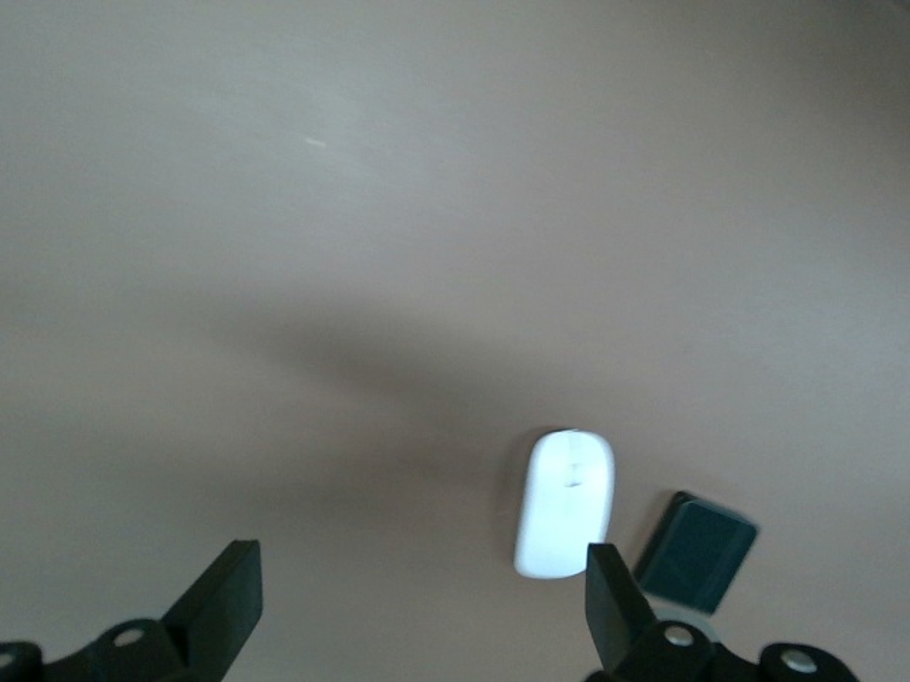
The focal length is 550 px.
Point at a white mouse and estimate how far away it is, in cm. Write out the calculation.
Pixel: (566, 505)
Edges: (523, 499), (609, 512)
Size in the image = √((609 − 523)² + (512 − 499)²) = 87 px
Actual size ≈ 6.4 cm
Depth = focal length × actual size ÷ size in the image = 550 × 6.4 ÷ 87 = 40.5 cm
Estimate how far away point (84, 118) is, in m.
0.304
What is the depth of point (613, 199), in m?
0.360
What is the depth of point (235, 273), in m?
0.333
